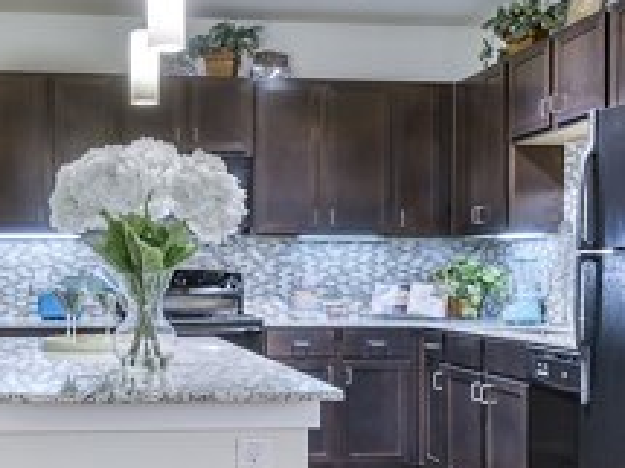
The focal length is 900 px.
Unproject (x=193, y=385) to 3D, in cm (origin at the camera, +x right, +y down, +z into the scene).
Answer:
(-28, 34, 202)

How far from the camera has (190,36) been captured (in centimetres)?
530

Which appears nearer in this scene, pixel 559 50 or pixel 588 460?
pixel 588 460

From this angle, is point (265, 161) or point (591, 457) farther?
point (265, 161)

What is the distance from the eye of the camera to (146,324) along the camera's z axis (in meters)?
2.25

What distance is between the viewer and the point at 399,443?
16.1 feet

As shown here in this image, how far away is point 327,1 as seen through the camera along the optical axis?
16.9 feet

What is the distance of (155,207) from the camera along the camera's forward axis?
2187 millimetres

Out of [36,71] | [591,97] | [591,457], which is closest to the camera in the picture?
[591,457]

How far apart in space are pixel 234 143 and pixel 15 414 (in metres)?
3.28

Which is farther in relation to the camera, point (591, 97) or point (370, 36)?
point (370, 36)

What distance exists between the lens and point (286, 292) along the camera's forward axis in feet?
17.8

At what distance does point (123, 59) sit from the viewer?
17.3 feet

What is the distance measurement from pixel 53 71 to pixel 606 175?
3209mm

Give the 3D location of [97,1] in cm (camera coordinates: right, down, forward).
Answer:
(-121, -130, 496)

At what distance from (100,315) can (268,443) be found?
1921mm

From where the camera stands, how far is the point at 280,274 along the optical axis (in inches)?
214

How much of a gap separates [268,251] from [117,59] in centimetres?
145

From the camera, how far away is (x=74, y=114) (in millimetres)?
4886

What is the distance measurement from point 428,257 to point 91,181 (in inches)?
147

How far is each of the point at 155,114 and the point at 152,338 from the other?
2.91m

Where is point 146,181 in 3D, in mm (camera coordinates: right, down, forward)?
(-405, -126, 2147)

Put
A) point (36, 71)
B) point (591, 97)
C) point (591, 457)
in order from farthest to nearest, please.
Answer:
point (36, 71) → point (591, 97) → point (591, 457)
